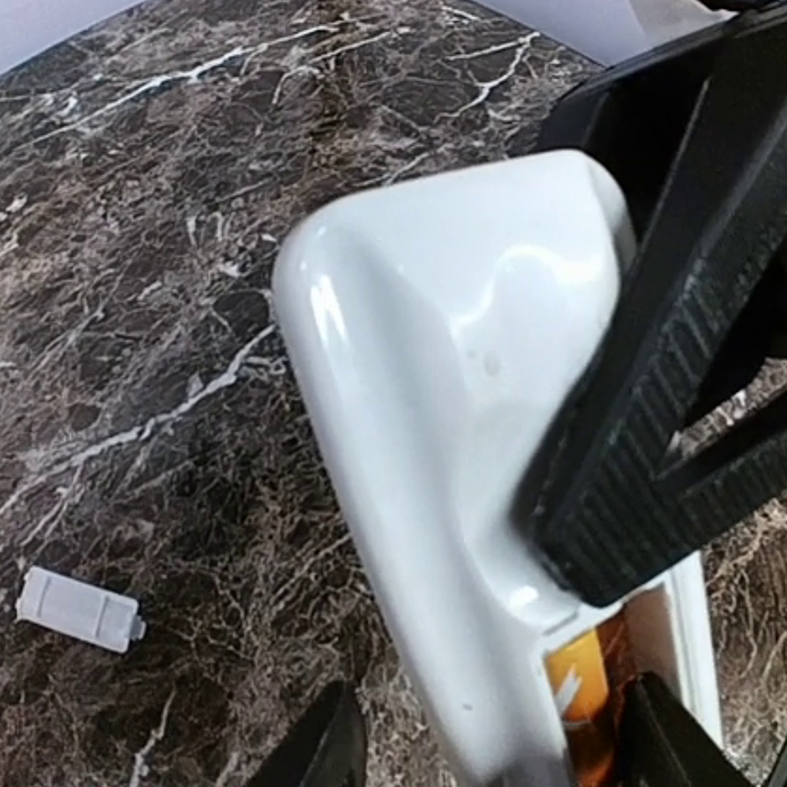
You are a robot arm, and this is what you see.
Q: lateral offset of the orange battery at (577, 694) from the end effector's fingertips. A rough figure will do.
About 1 centimeter right.

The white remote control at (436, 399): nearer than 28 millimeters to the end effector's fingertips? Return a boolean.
false

